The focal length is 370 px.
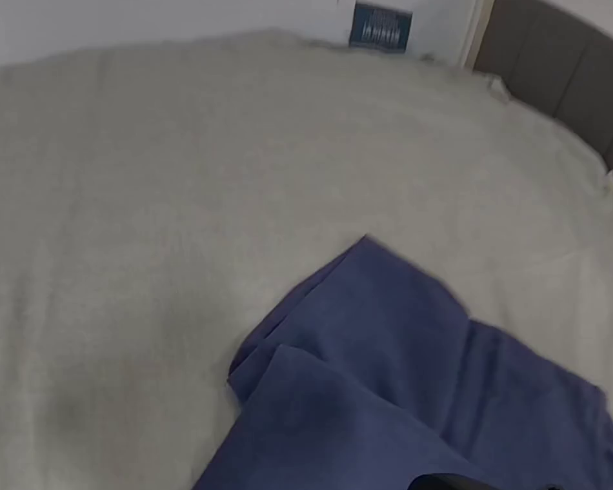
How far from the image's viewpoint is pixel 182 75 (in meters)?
0.507

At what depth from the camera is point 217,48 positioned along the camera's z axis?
634mm

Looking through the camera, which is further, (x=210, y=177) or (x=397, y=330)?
(x=210, y=177)

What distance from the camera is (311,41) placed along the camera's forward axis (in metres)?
0.788

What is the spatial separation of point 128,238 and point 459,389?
26.2 centimetres

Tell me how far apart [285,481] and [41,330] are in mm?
176

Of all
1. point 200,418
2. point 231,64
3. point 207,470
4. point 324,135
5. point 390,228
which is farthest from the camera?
point 231,64

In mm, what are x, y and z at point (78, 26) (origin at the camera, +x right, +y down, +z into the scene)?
(-465, -527, 629)

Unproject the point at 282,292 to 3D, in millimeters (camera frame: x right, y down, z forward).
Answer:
(-16, 33, 252)

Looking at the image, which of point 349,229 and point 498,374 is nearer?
point 498,374

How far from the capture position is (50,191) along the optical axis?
27.3 cm

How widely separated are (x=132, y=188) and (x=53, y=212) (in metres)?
0.073

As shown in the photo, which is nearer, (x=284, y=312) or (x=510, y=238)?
(x=284, y=312)

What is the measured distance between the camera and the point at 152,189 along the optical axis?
0.981ft

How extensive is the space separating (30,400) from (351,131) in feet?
1.403

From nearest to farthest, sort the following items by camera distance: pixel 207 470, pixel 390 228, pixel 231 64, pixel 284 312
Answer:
pixel 207 470, pixel 284 312, pixel 390 228, pixel 231 64

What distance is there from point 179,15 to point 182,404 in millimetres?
843

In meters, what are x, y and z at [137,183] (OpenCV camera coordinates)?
(-0.147, -0.059, 0.301)

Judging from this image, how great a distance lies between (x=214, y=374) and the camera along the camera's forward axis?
0.198m

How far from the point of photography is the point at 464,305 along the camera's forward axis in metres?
0.287

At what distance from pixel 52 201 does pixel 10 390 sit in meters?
0.177

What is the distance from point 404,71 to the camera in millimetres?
724

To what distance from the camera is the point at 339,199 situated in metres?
0.340
